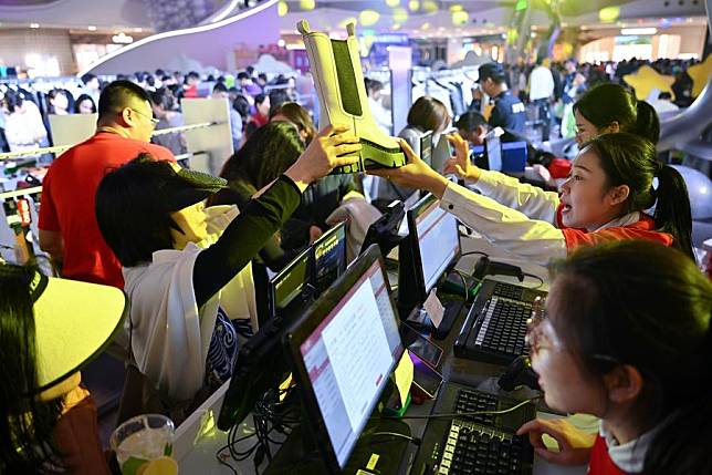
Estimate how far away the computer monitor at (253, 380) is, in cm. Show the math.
Edges: (282, 316), (219, 429)
Physical span: about 22.9 cm
Apparent span = sqrt((282 - 219)^2 + (429 - 316)^2) = 129 px
Focal length: about 520 px
Distance from the camera = focal length * physical span / apparent span = 520 * 22.9 / 129 = 92.3 cm
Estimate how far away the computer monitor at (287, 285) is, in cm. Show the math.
Edges: (310, 247), (272, 316)
Physical span: about 16.6 cm
Apparent span = sqrt((310 - 272)^2 + (316 - 247)^2) = 79 px
Distance from the camera = focal length * physical span / apparent span = 520 * 16.6 / 79 = 109.3 cm
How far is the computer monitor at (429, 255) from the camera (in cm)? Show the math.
Edges: (423, 196), (422, 304)
Physical span: about 33.9 cm
Apparent span = sqrt((423 - 422)^2 + (304 - 196)^2) = 108 px
Distance from the camera = focal length * physical span / apparent span = 520 * 33.9 / 108 = 163.2 cm
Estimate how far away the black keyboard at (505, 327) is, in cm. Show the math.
Edges: (511, 284), (486, 362)
Physical span: about 25.8 cm
Apparent span = sqrt((511 - 486)^2 + (362 - 284)^2) = 82 px
Distance from the camera = focal length * physical span / apparent span = 520 * 25.8 / 82 = 163.6 cm
